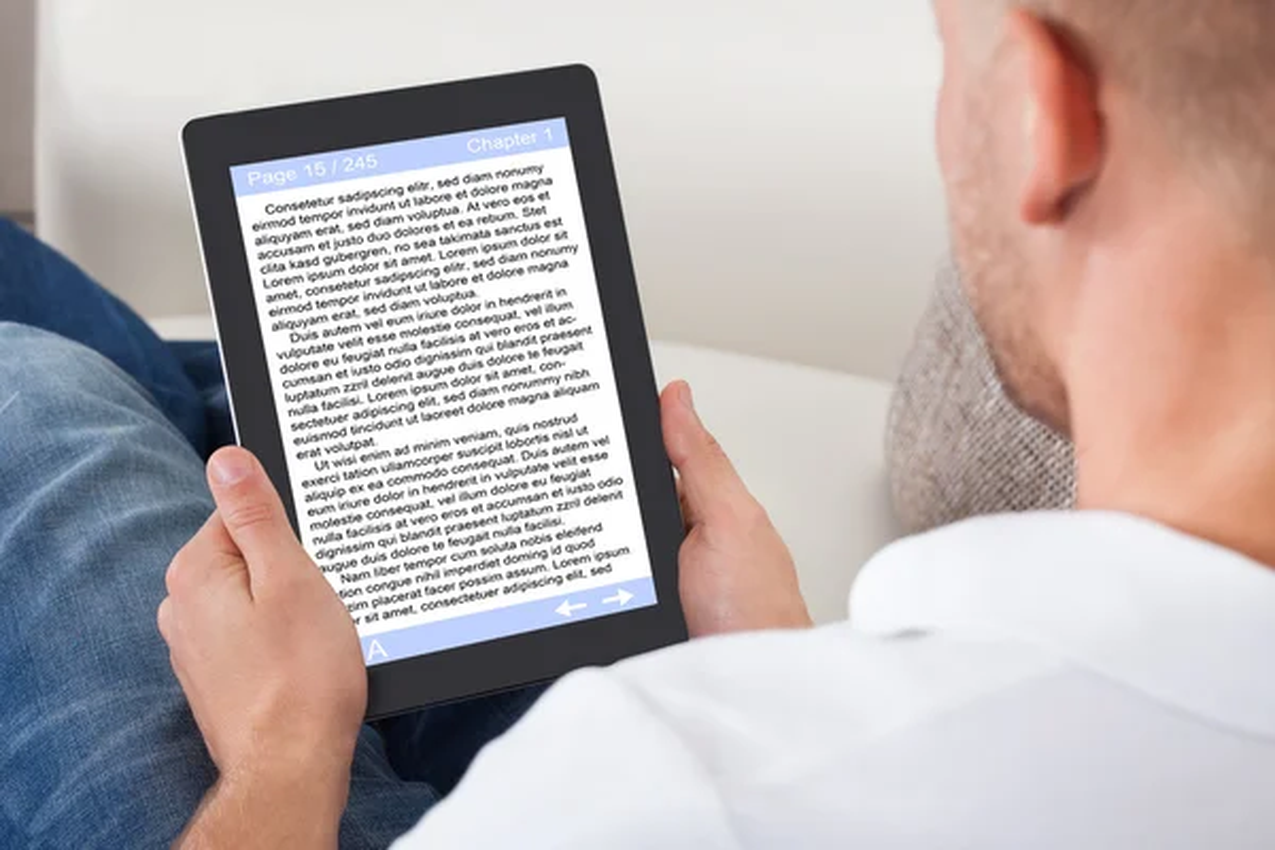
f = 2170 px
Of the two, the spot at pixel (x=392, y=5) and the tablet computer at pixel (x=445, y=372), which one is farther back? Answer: The spot at pixel (x=392, y=5)
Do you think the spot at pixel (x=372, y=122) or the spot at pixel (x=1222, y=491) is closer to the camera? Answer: The spot at pixel (x=1222, y=491)
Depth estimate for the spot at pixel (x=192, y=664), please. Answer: 798 mm
